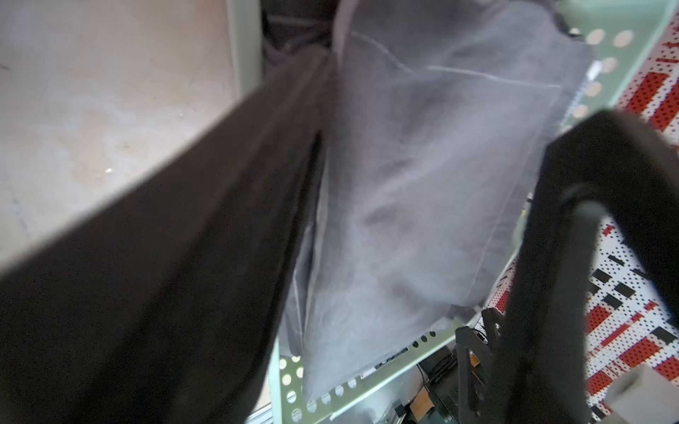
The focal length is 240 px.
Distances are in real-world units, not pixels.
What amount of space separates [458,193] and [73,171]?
0.215m

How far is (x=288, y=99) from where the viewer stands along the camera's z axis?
73 mm

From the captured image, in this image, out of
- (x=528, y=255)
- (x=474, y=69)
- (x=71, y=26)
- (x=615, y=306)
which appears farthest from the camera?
(x=615, y=306)

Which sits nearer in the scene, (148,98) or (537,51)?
(537,51)

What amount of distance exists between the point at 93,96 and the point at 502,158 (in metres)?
0.240

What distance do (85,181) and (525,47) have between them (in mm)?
236

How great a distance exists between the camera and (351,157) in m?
0.099

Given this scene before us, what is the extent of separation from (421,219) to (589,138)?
0.074 m

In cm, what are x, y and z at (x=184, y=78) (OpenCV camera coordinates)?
(-11.0, -8.5, 16.8)

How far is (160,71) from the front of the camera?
0.160 meters

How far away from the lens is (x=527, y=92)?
4.67 inches

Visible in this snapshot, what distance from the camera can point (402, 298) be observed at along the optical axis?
0.505 feet

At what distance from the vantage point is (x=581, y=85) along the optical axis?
134 millimetres

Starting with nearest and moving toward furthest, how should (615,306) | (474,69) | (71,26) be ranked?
(474,69)
(71,26)
(615,306)

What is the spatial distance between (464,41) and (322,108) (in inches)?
2.46

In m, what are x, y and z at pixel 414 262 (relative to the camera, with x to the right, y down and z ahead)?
(0.045, 0.032, 0.144)

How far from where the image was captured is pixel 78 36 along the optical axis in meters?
0.135

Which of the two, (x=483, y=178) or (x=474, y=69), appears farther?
(x=483, y=178)

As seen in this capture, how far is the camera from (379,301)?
0.461 feet

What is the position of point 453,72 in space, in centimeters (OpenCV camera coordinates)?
(4.7, -5.1, 9.7)

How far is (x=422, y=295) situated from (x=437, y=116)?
11.7 cm

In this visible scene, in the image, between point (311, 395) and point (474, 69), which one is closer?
point (474, 69)

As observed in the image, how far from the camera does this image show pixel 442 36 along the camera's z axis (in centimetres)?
8.9
